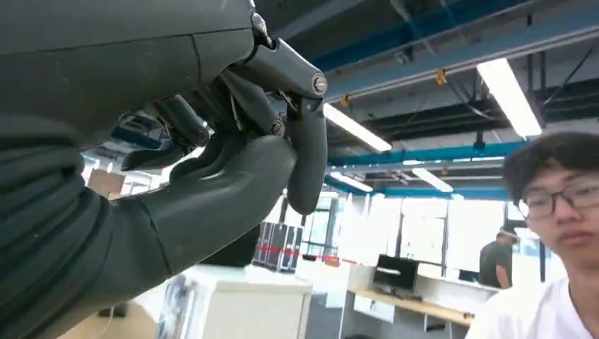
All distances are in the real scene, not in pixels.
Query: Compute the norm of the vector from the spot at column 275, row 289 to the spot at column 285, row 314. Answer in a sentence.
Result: In the real scene, the spot at column 275, row 289 and the spot at column 285, row 314 are separated by 1.9 in, point to point.
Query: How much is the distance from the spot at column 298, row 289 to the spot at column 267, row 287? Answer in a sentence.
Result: The distance of the spot at column 298, row 289 from the spot at column 267, row 287 is about 2.5 in.
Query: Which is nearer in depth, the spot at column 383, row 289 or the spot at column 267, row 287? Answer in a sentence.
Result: From the camera's viewpoint, the closer of the spot at column 383, row 289 and the spot at column 267, row 287 is the spot at column 267, row 287.
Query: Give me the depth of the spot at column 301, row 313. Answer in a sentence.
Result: Along the camera's viewing axis, the spot at column 301, row 313 is 20.6 in out.
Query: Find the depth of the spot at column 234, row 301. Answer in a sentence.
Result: Seen from the camera, the spot at column 234, row 301 lies at a depth of 17.4 in.
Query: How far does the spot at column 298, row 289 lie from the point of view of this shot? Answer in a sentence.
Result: The camera sees the spot at column 298, row 289 at a depth of 20.4 in.
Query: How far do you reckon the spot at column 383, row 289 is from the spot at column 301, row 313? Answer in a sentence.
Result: The distance from the spot at column 383, row 289 to the spot at column 301, row 313 is 102.0 in.
